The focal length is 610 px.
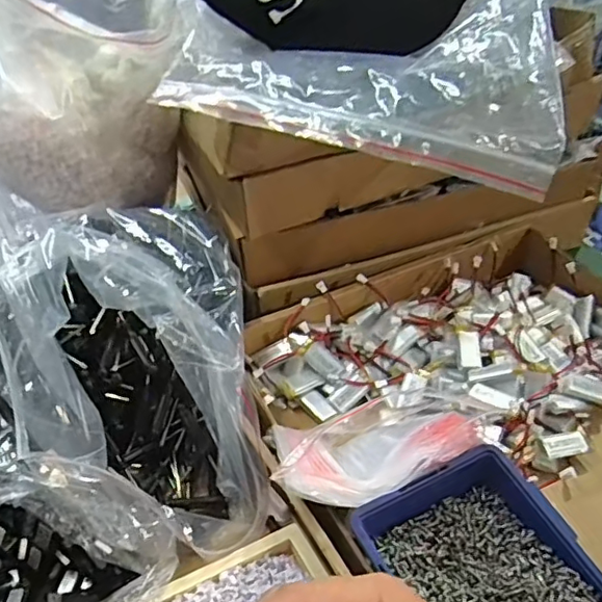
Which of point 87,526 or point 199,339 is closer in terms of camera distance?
point 87,526

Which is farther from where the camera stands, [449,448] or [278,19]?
[278,19]

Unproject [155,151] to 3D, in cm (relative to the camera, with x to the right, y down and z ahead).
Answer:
(-13.9, -13.5, 61.2)

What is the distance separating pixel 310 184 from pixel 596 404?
0.306m

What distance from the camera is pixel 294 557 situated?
0.407m

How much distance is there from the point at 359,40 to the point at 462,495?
0.405 m

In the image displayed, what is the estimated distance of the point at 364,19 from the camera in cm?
57.9

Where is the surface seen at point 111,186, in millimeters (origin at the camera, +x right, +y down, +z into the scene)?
(-178, -101, 599)

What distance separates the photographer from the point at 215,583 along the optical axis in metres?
0.384

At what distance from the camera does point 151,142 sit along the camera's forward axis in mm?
604

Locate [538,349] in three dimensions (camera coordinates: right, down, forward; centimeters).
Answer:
(20.5, 4.6, 53.4)

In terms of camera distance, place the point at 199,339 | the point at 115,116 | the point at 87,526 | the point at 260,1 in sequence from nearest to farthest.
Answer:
the point at 87,526 < the point at 199,339 < the point at 260,1 < the point at 115,116

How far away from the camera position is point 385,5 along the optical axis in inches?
22.62

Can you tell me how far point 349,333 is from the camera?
546 millimetres

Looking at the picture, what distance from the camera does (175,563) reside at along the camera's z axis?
384mm

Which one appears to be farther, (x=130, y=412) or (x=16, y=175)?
(x=16, y=175)

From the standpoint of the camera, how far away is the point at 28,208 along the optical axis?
23.52 inches

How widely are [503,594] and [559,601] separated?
3.3cm

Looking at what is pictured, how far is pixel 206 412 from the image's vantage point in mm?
449

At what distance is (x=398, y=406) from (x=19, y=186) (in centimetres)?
40.1

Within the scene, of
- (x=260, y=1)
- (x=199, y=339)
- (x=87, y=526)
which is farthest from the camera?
(x=260, y=1)

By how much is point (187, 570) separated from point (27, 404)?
6.05 inches

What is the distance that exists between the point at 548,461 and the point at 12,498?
391mm
